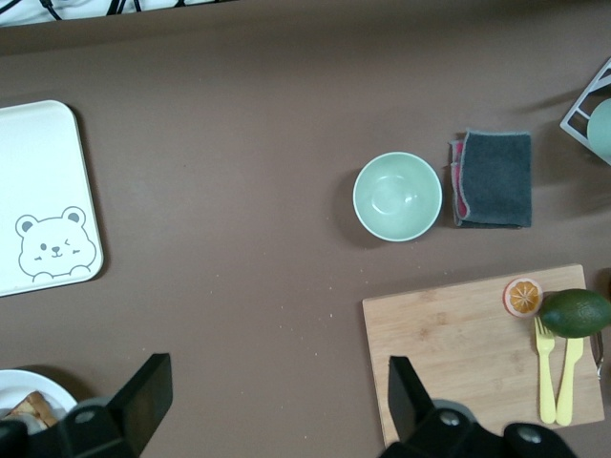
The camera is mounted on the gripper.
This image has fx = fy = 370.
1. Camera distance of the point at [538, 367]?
approximately 21.2 in
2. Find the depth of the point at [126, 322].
approximately 21.7 in
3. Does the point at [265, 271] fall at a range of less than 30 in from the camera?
yep
